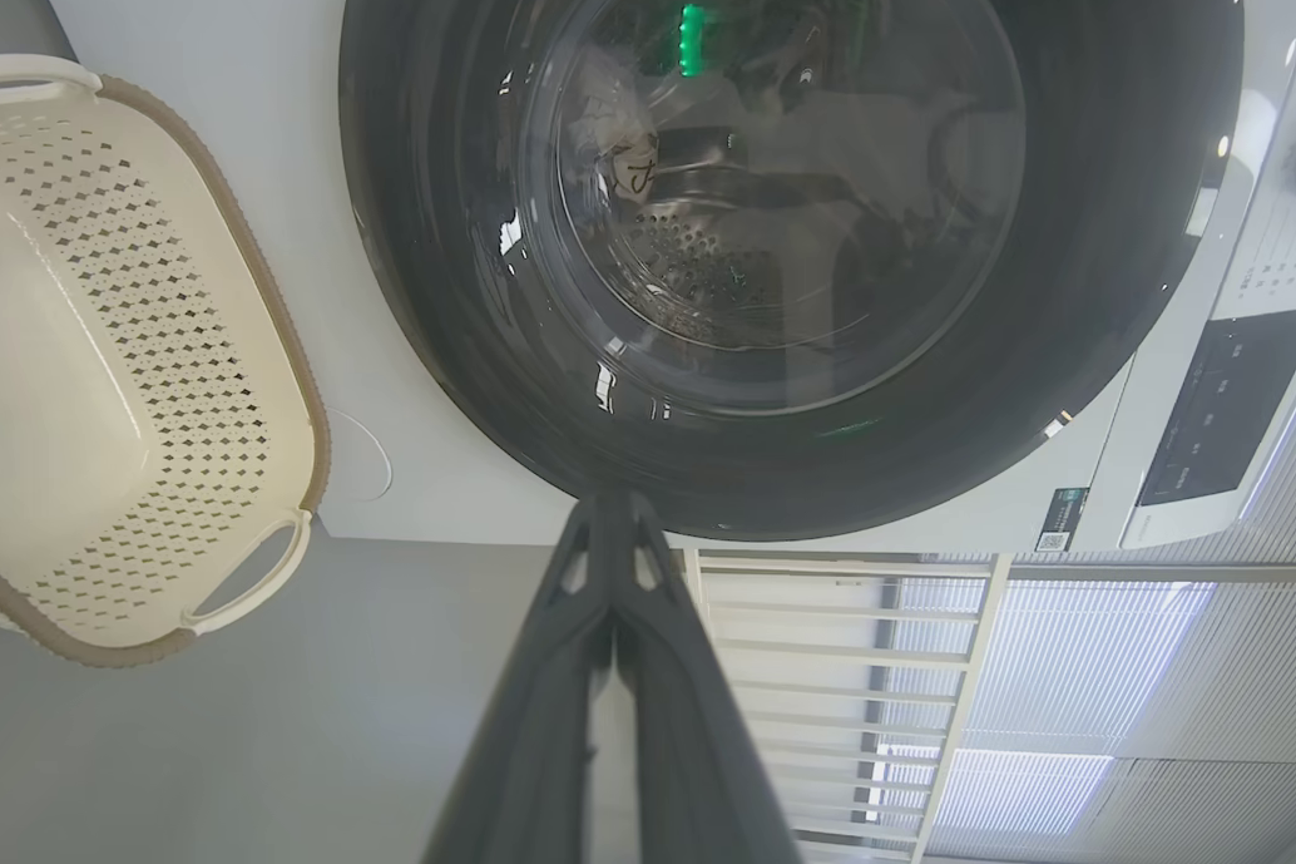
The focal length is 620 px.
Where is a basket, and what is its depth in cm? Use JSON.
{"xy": [80, 429], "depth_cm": 42.4}
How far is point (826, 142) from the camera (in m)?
0.371
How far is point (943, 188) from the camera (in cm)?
35.2
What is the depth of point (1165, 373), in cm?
39.3
